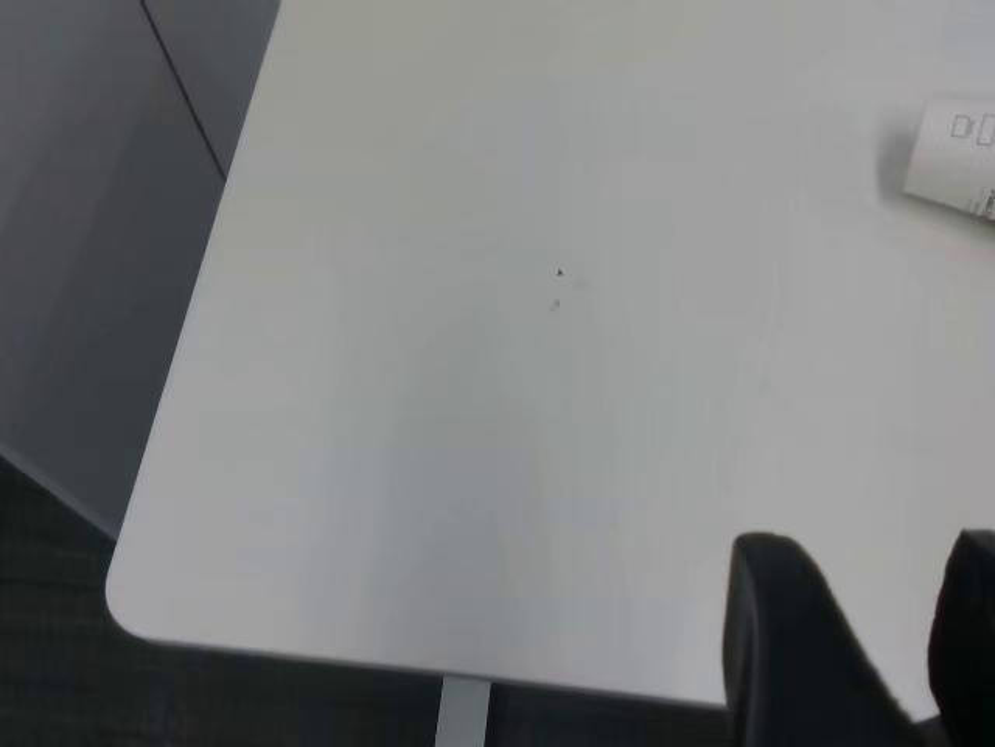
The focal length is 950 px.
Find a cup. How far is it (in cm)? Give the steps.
Position in the image: (956, 154)
Edges: (948, 100), (948, 206)
Span in the image = 206 − 100 = 106 px
Real span ≈ 6.1 cm
Distance = focal length × real span ÷ span in the image = 950 × 6.1 ÷ 106 = 54.7 cm
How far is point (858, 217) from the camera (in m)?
0.570
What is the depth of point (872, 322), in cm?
53.7
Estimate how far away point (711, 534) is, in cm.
48.3
